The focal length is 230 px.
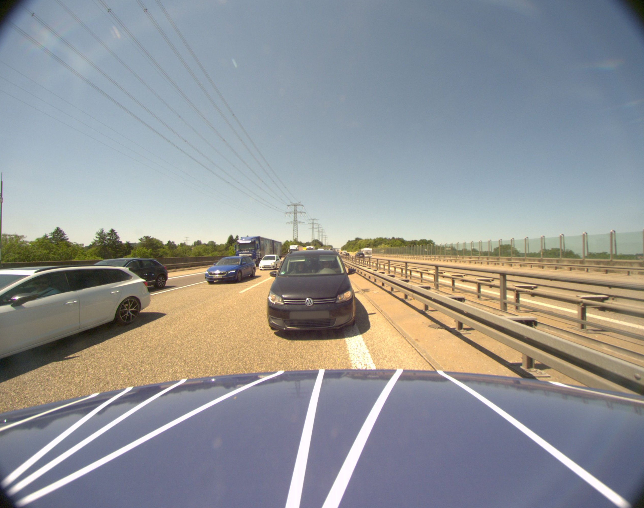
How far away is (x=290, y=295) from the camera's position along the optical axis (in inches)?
167

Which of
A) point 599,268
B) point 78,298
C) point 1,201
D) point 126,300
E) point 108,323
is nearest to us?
point 78,298

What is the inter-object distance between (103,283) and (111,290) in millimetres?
228

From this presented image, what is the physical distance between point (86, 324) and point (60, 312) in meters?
0.54

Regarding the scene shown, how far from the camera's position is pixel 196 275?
780 inches

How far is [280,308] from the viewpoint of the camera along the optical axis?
3.99 m

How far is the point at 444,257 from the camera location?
45938 millimetres

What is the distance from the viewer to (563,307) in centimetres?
424

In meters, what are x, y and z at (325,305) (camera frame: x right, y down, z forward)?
(0.06, 0.89, 4.00)

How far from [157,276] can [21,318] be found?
8186mm

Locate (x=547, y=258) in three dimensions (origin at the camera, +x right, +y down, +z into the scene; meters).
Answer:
(24.41, 0.45, 25.03)

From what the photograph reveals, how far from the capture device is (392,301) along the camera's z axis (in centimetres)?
720

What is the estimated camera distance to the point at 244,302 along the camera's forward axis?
26.3 feet

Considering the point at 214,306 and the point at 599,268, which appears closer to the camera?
the point at 214,306

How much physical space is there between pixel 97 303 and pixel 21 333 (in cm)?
122

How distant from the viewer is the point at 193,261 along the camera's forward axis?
2965 centimetres

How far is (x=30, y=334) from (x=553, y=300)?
941 centimetres

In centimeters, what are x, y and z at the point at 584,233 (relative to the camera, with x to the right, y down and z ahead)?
(2404, -186, 2113)

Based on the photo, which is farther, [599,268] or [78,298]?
[599,268]

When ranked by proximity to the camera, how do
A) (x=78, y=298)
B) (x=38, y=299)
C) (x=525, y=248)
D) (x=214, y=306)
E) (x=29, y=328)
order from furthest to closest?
(x=525, y=248) > (x=214, y=306) > (x=78, y=298) > (x=38, y=299) > (x=29, y=328)

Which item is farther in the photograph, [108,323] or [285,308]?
[108,323]

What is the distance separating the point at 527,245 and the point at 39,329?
37.2 metres

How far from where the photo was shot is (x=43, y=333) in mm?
3663
